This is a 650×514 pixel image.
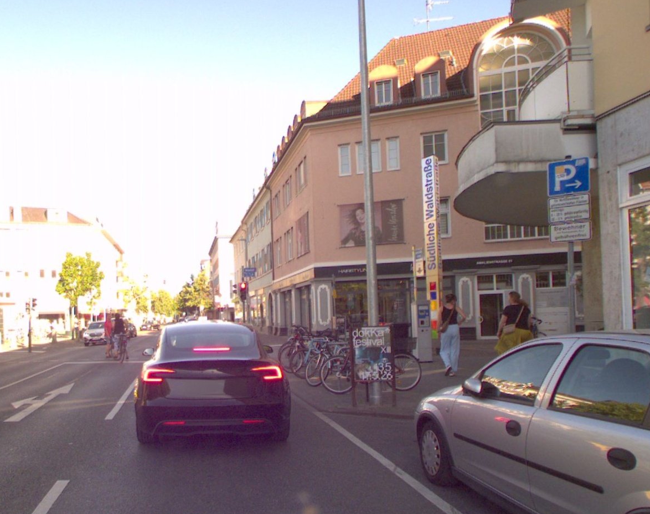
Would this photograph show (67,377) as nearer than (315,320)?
Yes

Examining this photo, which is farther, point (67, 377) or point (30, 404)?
point (67, 377)

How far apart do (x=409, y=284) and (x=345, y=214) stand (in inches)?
182

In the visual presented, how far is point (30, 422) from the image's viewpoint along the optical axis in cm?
691

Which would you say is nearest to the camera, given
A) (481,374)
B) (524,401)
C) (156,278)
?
(524,401)

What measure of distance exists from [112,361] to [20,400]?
868 cm

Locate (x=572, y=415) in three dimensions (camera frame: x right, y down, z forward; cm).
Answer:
(132, 90, 342)

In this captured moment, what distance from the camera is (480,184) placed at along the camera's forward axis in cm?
1091

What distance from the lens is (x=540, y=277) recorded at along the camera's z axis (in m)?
27.4

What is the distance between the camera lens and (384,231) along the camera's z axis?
92.1 feet

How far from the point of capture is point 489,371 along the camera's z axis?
14.3ft

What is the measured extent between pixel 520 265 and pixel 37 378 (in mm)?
21598

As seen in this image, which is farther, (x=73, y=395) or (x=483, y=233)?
(x=483, y=233)

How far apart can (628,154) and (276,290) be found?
101 feet

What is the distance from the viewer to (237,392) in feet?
18.6

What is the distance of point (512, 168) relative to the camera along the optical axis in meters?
9.98

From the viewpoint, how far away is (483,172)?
1023 cm

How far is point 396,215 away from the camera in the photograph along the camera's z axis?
92.1 ft

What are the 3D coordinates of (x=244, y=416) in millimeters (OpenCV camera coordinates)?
(-868, 1662, 5558)

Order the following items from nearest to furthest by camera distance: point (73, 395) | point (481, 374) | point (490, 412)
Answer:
point (490, 412) → point (481, 374) → point (73, 395)

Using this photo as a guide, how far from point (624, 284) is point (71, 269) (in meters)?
39.1

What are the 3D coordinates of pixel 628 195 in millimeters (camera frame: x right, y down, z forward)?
(4277, -821, 9632)

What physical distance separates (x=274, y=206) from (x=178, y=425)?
1366 inches
